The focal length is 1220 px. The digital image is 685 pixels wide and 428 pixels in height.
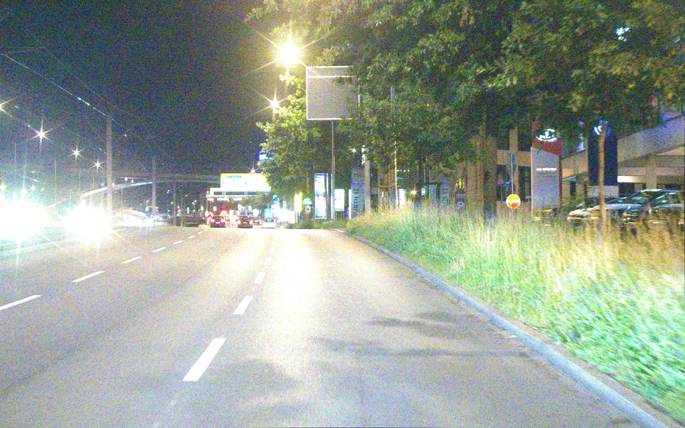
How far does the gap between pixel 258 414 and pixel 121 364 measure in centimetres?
283

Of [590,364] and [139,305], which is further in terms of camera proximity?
[139,305]

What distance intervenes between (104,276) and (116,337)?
9.60 meters

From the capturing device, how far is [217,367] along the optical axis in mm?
10934

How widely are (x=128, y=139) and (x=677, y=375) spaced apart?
72.6m

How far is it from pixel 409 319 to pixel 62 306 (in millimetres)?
4791

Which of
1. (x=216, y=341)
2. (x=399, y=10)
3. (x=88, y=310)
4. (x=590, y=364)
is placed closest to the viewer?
(x=590, y=364)

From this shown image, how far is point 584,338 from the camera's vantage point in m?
12.0

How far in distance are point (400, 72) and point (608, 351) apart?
16.9 m

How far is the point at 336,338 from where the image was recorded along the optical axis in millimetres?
13449

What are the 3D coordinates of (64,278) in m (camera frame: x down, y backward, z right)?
(1.22, -22.02, -4.97)

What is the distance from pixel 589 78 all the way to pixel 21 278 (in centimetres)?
1085

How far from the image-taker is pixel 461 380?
10.2 m

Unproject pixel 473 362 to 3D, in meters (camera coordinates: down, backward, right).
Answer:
(1.41, -11.39, 1.25)

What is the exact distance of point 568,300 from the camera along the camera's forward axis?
46.1 ft

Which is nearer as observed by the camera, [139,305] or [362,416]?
[362,416]

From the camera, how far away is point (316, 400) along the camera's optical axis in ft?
30.3

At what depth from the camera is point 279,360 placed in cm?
1167

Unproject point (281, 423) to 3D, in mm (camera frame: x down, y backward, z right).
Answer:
(1455, -8373, -401)

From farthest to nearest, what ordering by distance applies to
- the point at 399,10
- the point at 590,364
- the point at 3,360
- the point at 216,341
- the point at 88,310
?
the point at 399,10 > the point at 88,310 > the point at 216,341 > the point at 3,360 > the point at 590,364

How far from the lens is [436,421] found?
330 inches

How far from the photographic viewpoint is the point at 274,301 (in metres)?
18.2
